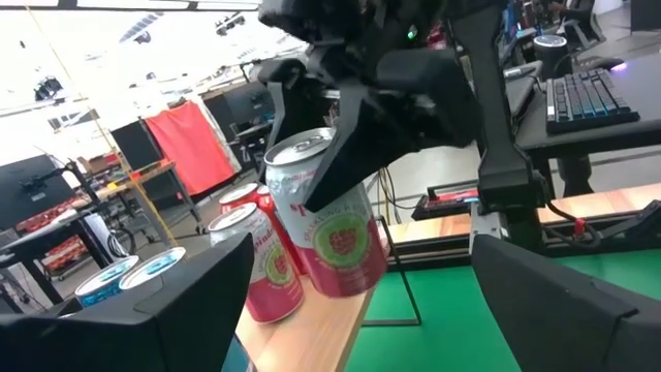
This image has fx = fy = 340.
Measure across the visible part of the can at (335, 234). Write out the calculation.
True size ≈ 13.2 cm
Edge pixels: (294, 135), (360, 292)
Size in the image = √((360 - 294)² + (292 - 135)²) = 170 px
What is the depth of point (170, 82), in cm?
492.9
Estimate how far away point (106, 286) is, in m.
0.268
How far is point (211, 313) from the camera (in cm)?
7.7
